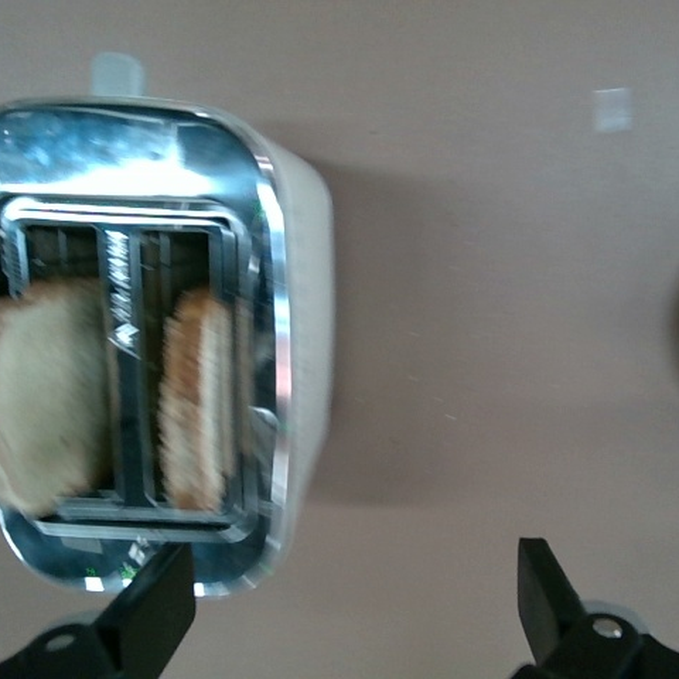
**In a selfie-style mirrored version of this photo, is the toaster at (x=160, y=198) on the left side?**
No

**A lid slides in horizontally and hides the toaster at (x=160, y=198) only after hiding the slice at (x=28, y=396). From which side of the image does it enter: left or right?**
Left

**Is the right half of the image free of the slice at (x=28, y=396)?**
Yes

